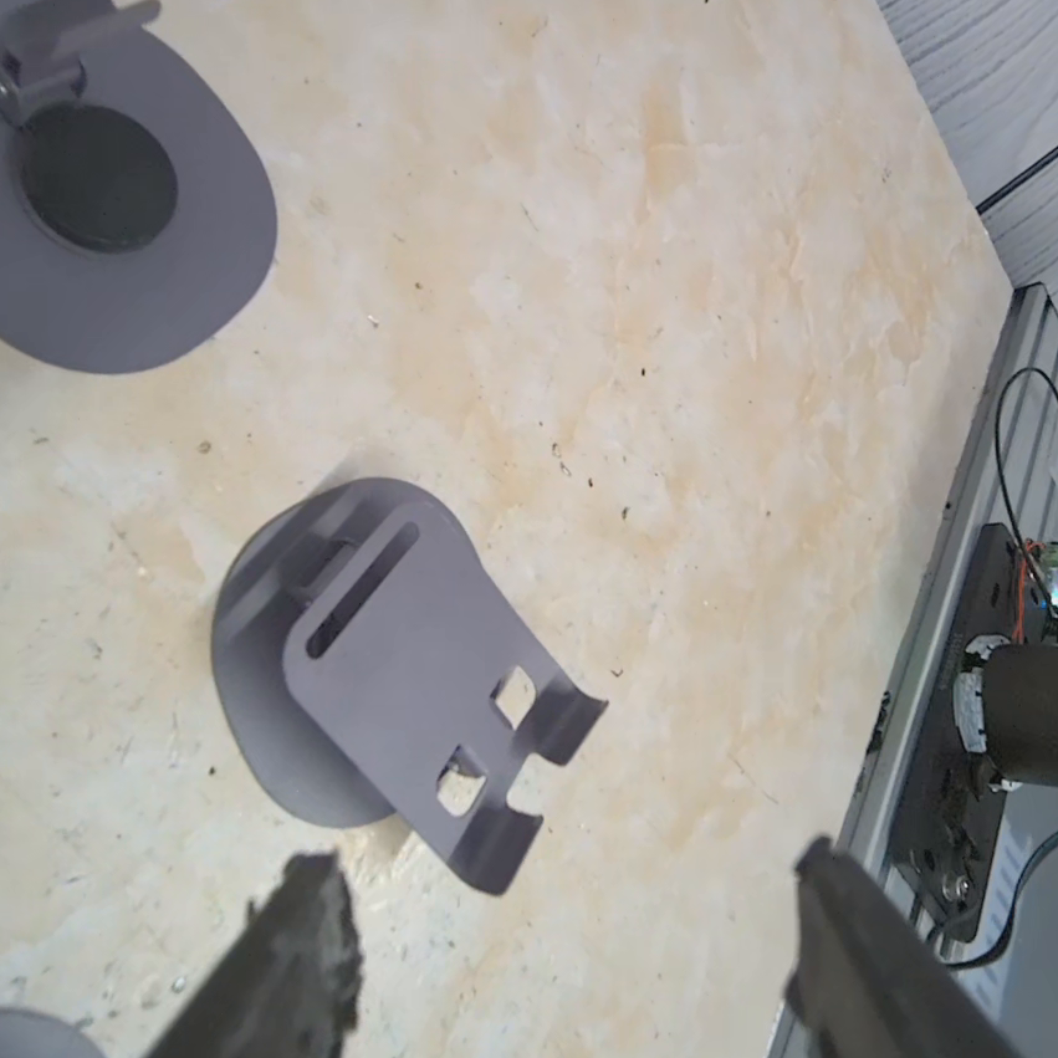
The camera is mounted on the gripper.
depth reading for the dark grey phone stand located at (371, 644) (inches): 8
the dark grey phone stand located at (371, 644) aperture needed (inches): 4
